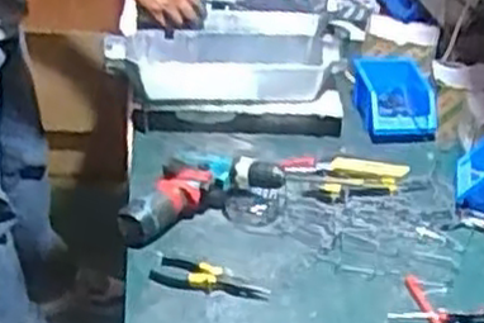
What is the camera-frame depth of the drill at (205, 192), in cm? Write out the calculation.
Opposite edges: (119, 232), (278, 164)
Actual span across the line of sight ≈ 24.3 cm
Span in pixels = √((278 - 119)² + (232 - 164)²) = 173 px
Focal length ≈ 910 px
Distance from the camera = focal length × actual span / span in pixels = 910 × 24.3 / 173 = 127.8 cm
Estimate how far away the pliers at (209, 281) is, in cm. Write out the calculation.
Opposite edges: (148, 274), (270, 292)
Actual span across the line of sight ≈ 16.1 cm
Span in pixels = √((270 - 148)² + (292 - 274)²) = 123 px
Distance from the camera = focal length × actual span / span in pixels = 910 × 16.1 / 123 = 119.1 cm
